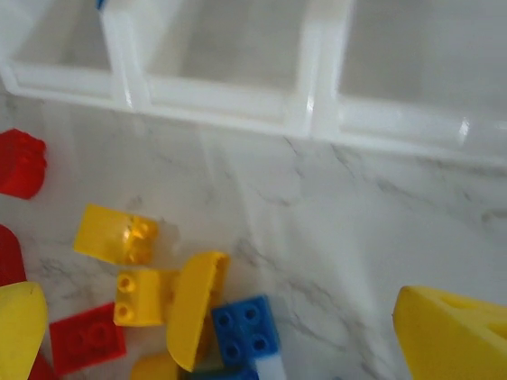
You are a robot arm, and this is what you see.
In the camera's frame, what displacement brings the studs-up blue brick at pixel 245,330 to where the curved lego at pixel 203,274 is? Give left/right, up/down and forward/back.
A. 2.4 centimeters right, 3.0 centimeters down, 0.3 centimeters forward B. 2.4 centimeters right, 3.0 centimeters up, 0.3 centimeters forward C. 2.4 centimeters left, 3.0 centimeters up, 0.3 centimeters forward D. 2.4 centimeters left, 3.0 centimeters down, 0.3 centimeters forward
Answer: C
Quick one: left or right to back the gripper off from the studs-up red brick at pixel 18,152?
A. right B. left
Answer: A
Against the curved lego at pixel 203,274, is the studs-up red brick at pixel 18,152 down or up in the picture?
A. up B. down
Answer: A
